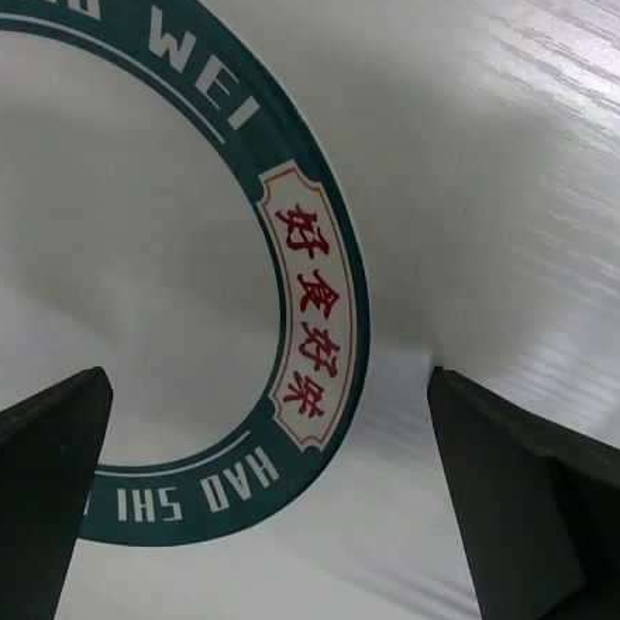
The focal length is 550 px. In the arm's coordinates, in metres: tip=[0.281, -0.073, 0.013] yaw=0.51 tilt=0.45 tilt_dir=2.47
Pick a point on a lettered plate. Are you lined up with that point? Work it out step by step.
Lettered plate: at (314, 241)
Going straight down, the gripper lands at: (269, 372)
Gap right in the image ≈ 0.014 m
Gap up in the image ≈ 0.041 m
Image right, in the arm's axes = (cos(yaw), sin(yaw)) = (cos(0.51), sin(0.51)) = (0.873, 0.488)
Image up, in the arm's axes = (-sin(yaw), cos(yaw)) = (-0.488, 0.873)
Move = gap right · image right + gap up · image up = 0.014 · (0.873, 0.488) + 0.041 · (-0.488, 0.873) = (-0.008, 0.043) m
Target = tip + move = (0.281, -0.073) + (-0.008, 0.043) = (0.273, -0.030) m
Length of the move = √((-0.008)² + 0.043²) = 0.044 m
Lined up (within 0.02 m)? 0.044 ≥ 0.02, so no
